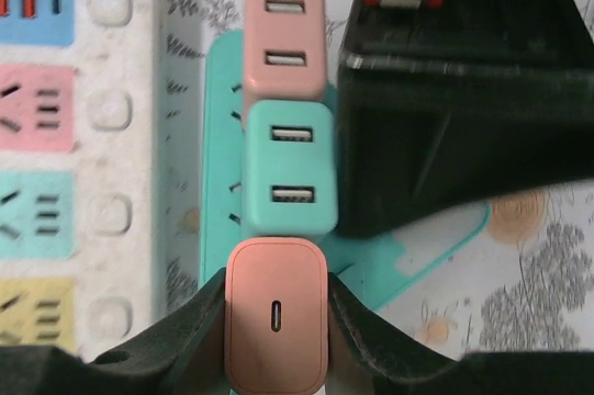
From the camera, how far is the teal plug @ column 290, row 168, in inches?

about 4.7 in

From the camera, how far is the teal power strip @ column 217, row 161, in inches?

about 6.7 in

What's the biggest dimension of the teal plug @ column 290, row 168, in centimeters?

about 3.9 cm

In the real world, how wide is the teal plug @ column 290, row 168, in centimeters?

about 2.5 cm

